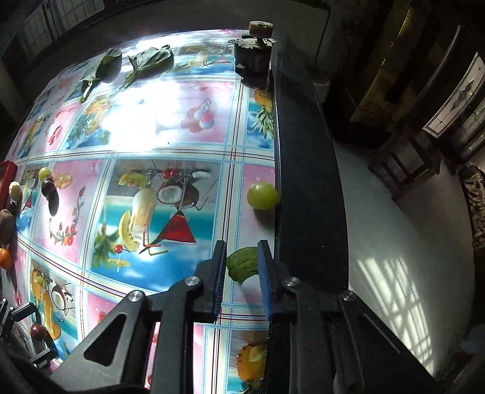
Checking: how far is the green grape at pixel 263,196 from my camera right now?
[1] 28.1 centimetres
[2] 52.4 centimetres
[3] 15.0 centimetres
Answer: 3
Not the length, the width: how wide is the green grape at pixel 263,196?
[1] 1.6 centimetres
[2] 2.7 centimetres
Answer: 2
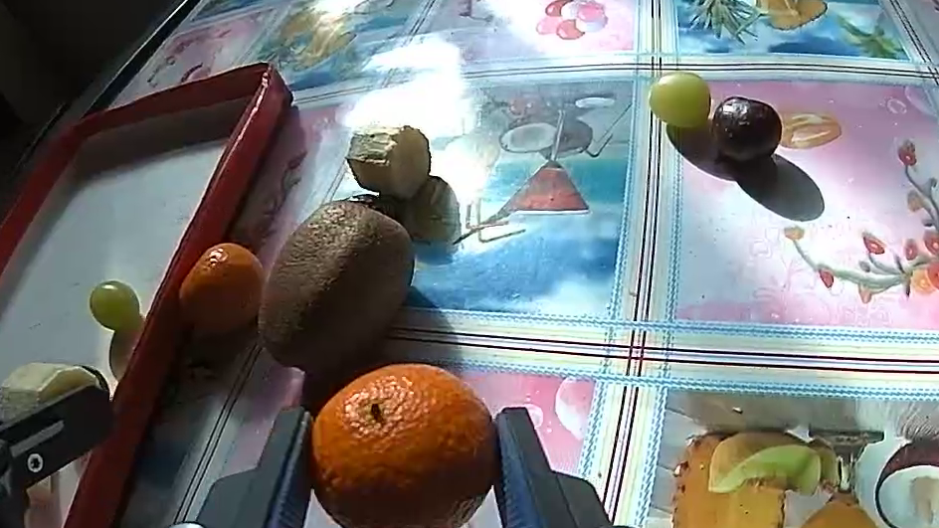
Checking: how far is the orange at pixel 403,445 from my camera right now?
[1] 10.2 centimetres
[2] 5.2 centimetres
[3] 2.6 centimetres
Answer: 1
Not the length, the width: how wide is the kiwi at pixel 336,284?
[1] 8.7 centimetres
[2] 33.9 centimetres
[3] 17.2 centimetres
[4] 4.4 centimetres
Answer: 4
